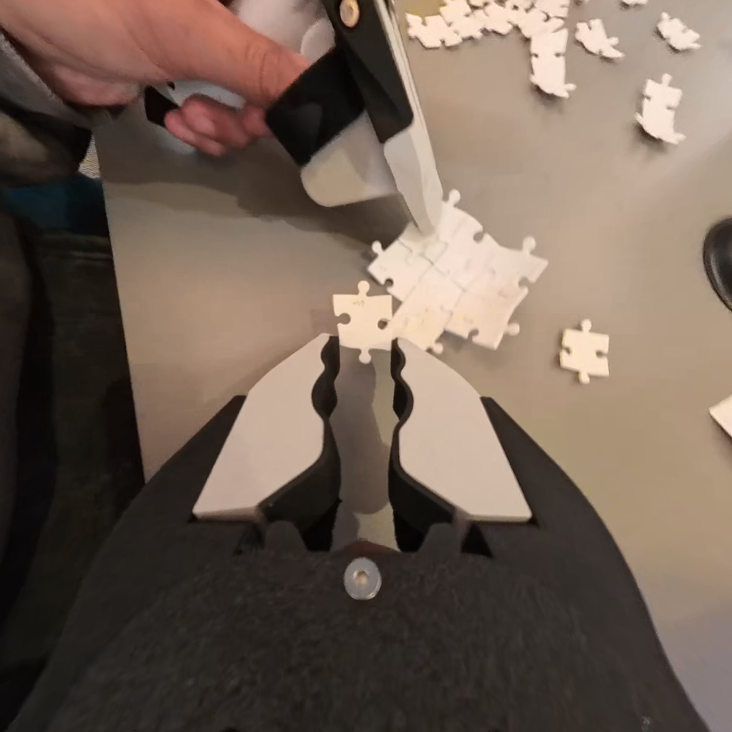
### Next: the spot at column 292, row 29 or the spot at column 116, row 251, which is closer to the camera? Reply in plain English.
Out of the spot at column 292, row 29 and the spot at column 116, row 251, closest to the camera is the spot at column 292, row 29.

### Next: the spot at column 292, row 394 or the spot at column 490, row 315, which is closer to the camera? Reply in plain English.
Out of the spot at column 292, row 394 and the spot at column 490, row 315, closest to the camera is the spot at column 292, row 394.

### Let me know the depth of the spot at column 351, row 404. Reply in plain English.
The camera sees the spot at column 351, row 404 at a depth of 6.5 in.

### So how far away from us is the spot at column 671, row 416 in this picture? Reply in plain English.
From where the picture was taken, the spot at column 671, row 416 is about 7.3 in away.

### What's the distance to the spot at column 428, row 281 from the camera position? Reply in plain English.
Looking through the camera, the spot at column 428, row 281 is about 6.9 in away.

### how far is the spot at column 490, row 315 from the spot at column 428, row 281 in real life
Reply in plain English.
The vector from the spot at column 428, row 281 to the spot at column 490, row 315 has a length of 1.5 in.

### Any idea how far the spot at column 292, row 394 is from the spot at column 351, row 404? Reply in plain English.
Measured in 3D, the distance from the spot at column 292, row 394 to the spot at column 351, row 404 is 2.9 in.

